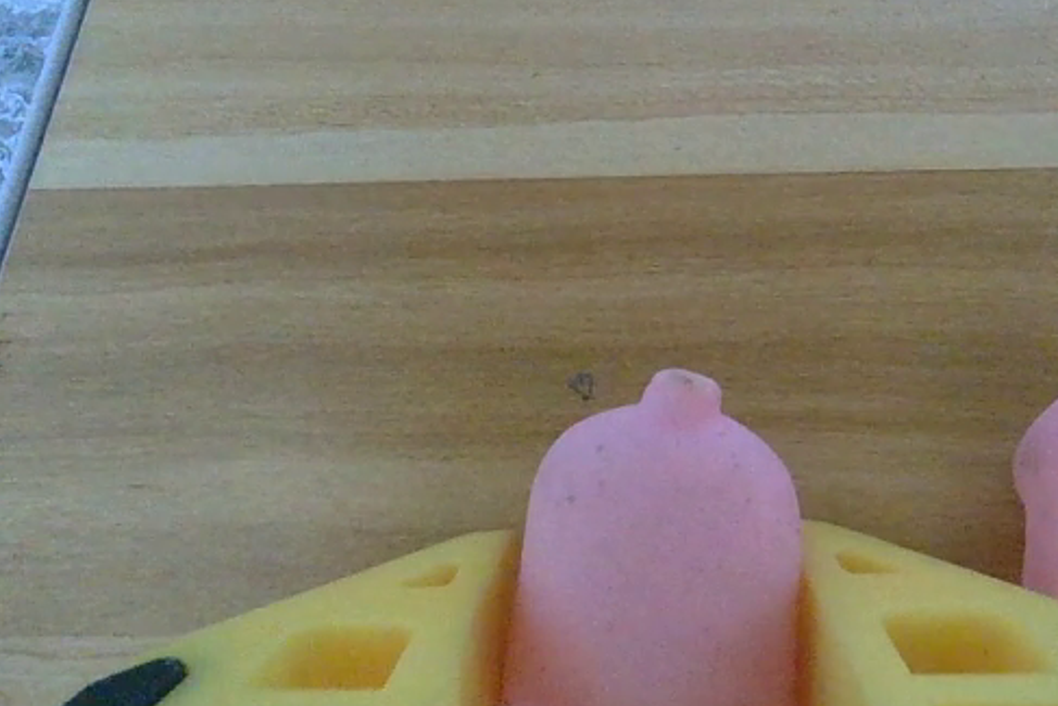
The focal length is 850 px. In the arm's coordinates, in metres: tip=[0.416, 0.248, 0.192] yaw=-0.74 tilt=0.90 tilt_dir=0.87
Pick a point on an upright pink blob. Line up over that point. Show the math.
Upright pink blob: pixel (657, 565)
Where the gripper would land: (646, 560)
Offset right in the image ≈ 0.002 m
Offset up in the image ≈ -0.002 m
Image right, in the arm's axes = (cos(yaw), sin(yaw)) = (cos(-0.74), sin(-0.74)) = (0.738, -0.674)
Image up, in the arm's axes = (-sin(yaw), cos(yaw)) = (0.674, 0.738)
Move = offset right × image right + offset up × image up = 0.002 × (0.738, -0.674) + (-0.002) × (0.674, 0.738) = (0.000, -0.003) m
Goal = tip + move = (0.416, 0.248) + (0.000, -0.003) = (0.416, 0.245) m
Length of the move = √(0.000² + (-0.003)²) = 0.003 m
Lined up before the move (within 0.02 m)? 0.003 < 0.02, so yes
